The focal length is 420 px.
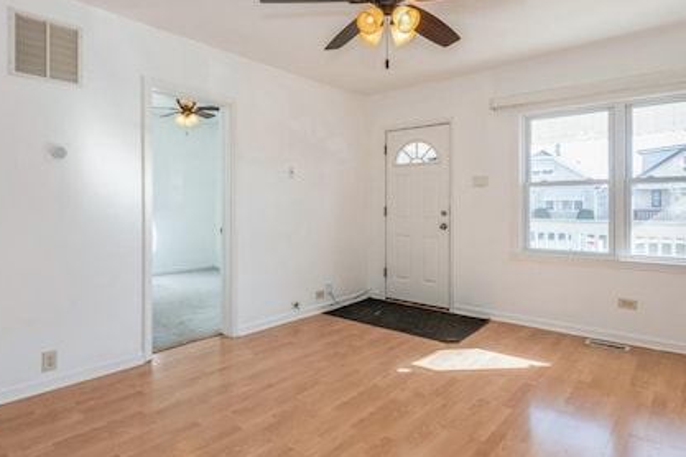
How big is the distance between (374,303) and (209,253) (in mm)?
4042

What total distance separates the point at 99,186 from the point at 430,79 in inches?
143

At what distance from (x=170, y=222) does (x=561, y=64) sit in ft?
21.0

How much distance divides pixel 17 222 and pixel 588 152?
480 cm

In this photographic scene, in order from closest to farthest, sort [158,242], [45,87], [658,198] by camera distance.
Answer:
1. [45,87]
2. [658,198]
3. [158,242]

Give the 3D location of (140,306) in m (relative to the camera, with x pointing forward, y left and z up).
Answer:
(3.26, 1.61, -0.61)

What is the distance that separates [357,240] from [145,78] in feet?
10.5

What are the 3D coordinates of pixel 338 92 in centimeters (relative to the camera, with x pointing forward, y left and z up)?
(506, 8, 168)

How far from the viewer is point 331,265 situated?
5.10 metres

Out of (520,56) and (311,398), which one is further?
(520,56)

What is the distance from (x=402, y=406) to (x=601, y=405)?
4.14ft

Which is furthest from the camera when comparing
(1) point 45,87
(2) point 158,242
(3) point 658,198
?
(2) point 158,242

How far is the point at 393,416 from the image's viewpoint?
260cm

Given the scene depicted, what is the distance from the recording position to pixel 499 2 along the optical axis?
9.70 ft

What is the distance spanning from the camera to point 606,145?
4073 mm

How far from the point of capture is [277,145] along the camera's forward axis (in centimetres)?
435

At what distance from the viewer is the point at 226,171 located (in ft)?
12.9

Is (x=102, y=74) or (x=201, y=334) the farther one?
(x=201, y=334)

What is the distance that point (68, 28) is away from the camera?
2723 millimetres

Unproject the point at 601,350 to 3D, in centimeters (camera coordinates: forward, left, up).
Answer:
(378, -218, -102)

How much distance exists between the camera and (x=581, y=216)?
4.23 meters

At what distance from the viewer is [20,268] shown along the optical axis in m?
2.61

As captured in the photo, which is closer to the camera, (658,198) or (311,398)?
(311,398)
